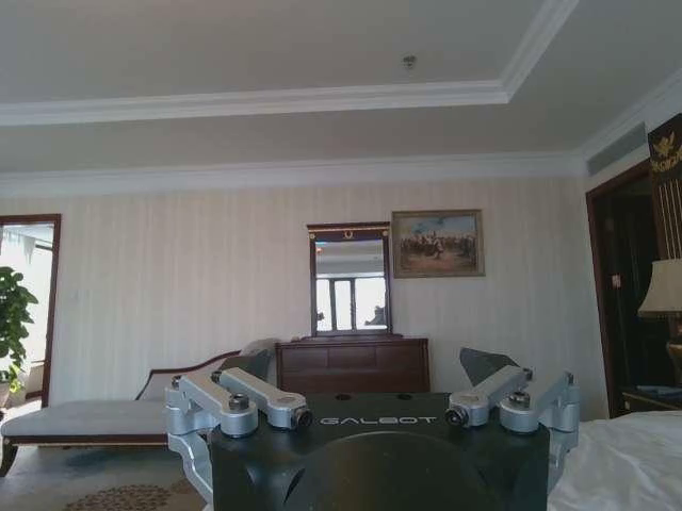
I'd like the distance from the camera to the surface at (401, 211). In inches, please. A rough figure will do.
153
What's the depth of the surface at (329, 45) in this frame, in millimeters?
2433
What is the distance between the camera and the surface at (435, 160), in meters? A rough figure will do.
3.90
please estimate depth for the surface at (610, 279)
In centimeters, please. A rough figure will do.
367
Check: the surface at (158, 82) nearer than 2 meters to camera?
nope
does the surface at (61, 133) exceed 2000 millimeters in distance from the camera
yep
